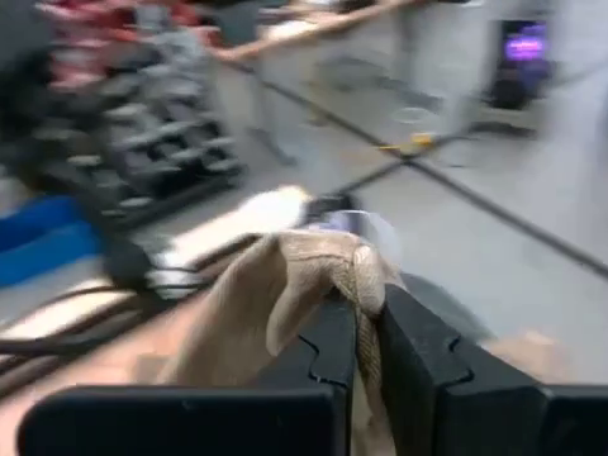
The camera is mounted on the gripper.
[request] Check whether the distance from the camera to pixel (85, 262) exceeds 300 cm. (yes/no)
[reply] no
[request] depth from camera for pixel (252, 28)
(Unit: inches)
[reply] It's roughly 88.2 in from the lens.
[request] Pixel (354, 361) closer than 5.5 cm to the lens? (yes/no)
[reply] no
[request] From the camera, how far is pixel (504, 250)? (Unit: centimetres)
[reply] I'd say 181.2 cm.
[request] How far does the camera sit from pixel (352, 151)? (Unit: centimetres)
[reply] It's about 281.2 cm away.
